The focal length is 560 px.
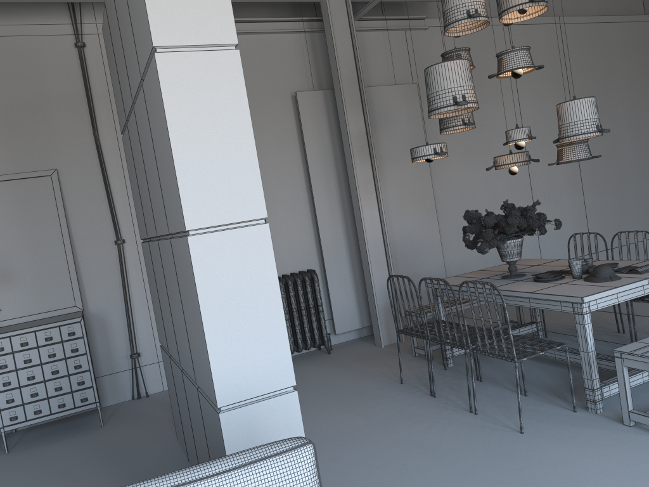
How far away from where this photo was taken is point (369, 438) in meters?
3.90

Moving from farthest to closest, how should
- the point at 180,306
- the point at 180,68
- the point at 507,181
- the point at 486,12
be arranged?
the point at 507,181 > the point at 486,12 > the point at 180,306 > the point at 180,68

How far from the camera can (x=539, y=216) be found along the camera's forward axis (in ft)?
15.3

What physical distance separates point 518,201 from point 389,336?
3031 millimetres

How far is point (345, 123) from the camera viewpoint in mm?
6112

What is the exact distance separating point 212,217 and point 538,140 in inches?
266

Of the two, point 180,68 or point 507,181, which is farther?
point 507,181

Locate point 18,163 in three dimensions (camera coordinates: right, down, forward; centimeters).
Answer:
(-297, -77, 545)

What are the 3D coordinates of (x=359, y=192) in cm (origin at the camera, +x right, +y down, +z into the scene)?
(39, -57, 623)

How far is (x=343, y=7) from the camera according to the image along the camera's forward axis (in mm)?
6183

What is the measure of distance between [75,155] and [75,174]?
0.65 ft

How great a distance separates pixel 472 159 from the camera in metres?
7.63

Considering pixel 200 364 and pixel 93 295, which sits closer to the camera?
pixel 200 364

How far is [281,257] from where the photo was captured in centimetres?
651

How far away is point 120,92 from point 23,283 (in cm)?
249

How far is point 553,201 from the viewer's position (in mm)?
8206

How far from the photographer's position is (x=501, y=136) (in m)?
7.83

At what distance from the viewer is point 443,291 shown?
5.04 meters

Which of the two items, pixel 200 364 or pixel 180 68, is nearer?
pixel 180 68

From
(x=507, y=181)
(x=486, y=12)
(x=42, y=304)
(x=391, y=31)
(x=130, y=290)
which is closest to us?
(x=486, y=12)

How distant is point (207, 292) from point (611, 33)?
28.4ft

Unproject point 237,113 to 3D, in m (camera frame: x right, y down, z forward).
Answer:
(-0.40, -0.60, 2.62)

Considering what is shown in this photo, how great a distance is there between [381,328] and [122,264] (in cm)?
287
